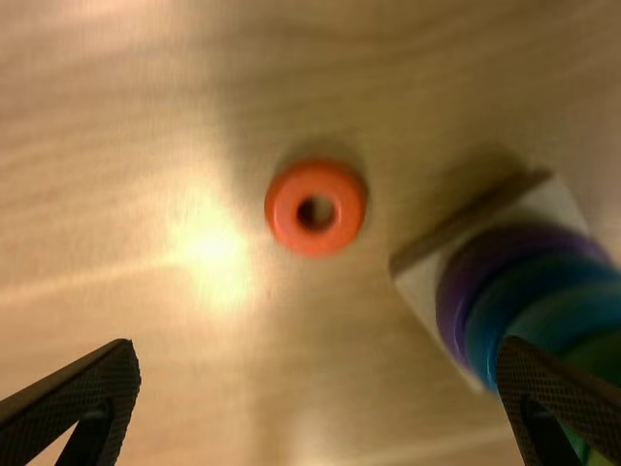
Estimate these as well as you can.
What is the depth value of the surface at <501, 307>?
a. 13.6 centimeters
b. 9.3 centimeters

a

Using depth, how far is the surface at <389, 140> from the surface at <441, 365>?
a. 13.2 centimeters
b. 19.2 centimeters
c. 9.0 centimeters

a

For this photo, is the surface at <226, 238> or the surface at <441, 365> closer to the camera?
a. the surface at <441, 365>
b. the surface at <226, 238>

b

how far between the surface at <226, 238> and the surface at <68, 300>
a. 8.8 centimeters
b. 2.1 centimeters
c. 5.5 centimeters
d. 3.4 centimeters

a

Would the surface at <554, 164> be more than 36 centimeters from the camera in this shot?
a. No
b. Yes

a

